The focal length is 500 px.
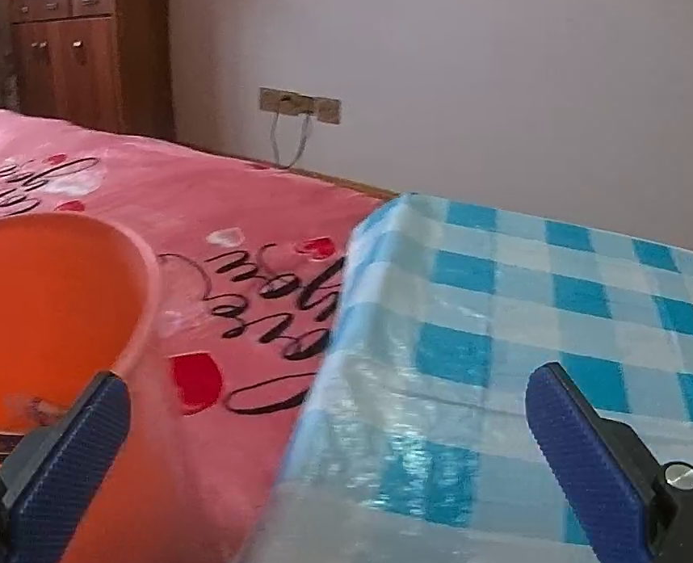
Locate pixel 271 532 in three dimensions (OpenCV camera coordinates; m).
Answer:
(-0.037, 0.131, 0.232)

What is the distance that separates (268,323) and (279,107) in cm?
142.6

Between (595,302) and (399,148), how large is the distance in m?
1.329

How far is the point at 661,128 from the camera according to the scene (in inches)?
48.10

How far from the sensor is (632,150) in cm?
130.1

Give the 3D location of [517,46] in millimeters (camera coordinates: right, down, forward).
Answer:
(519, -689, 1298)

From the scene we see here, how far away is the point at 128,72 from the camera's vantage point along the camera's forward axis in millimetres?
1694

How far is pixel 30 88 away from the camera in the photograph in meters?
1.939

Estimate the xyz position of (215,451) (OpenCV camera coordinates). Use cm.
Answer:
(-11.1, 14.9, 40.1)

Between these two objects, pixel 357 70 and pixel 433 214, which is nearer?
pixel 433 214

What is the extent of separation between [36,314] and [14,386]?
57 mm

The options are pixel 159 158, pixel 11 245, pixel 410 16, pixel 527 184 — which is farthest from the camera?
pixel 527 184

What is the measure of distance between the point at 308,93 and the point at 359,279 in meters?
1.440

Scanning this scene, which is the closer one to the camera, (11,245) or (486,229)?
(11,245)

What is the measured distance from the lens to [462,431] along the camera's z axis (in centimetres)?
29.7

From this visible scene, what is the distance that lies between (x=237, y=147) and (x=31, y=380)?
1.808 metres

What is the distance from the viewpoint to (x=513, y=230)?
1.673 ft

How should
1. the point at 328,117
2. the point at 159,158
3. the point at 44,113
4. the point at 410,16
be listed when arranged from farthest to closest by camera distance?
the point at 44,113, the point at 328,117, the point at 410,16, the point at 159,158

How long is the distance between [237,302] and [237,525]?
281mm

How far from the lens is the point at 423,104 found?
1533mm

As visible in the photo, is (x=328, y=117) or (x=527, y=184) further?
(x=328, y=117)

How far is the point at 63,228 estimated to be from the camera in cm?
25.2

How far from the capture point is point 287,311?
0.561m
